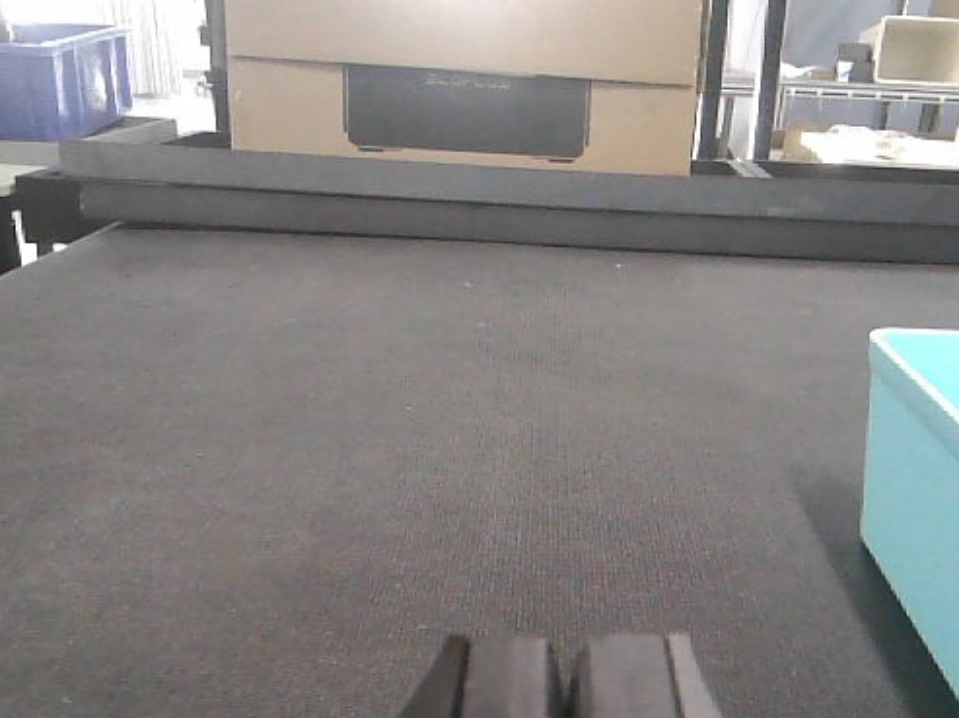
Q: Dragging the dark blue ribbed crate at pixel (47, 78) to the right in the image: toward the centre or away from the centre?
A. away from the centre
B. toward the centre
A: B.
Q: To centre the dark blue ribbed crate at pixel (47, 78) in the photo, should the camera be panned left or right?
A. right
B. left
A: B.
